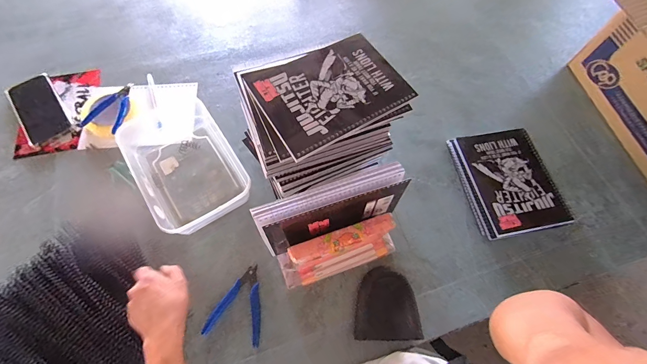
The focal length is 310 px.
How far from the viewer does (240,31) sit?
2.486ft

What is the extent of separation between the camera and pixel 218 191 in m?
0.575

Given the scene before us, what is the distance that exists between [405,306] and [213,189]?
1.262 feet

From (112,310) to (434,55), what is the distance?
798 millimetres

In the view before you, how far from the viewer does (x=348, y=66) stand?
1.499 ft

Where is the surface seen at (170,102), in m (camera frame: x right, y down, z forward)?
(-0.320, -0.167, 0.657)

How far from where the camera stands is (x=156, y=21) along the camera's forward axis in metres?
0.763

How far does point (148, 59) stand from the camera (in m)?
0.706

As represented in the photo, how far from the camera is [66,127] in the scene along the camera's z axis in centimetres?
62.2

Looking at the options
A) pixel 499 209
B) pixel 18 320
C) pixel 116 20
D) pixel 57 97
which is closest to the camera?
pixel 18 320

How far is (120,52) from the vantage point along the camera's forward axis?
2.362ft

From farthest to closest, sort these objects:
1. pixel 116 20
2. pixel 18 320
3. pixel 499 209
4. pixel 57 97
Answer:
pixel 116 20 > pixel 57 97 > pixel 499 209 > pixel 18 320

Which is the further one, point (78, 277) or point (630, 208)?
point (630, 208)

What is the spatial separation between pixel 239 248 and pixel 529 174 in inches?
21.71

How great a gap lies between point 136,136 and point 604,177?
921 millimetres

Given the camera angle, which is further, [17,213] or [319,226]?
[17,213]

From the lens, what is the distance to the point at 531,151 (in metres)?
0.612

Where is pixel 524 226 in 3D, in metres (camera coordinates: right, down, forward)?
(0.353, 0.078, 0.550)

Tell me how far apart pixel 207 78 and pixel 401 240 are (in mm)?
532

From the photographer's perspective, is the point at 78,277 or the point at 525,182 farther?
the point at 525,182

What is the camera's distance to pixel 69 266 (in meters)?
0.446

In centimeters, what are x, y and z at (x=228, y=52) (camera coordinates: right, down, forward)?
(-21.9, -29.9, 72.5)

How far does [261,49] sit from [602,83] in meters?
0.750
